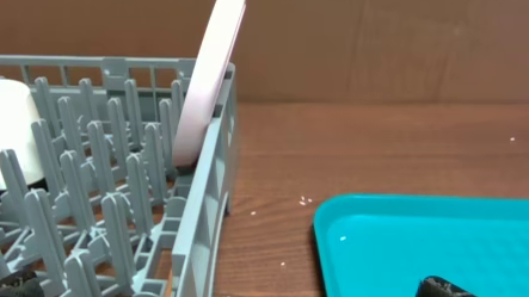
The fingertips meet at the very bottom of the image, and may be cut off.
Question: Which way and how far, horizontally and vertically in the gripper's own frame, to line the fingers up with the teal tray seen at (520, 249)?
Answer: The gripper should go 25.3 centimeters to the right and 15.0 centimeters down.

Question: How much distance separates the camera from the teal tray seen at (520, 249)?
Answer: Around 33.6 centimeters.

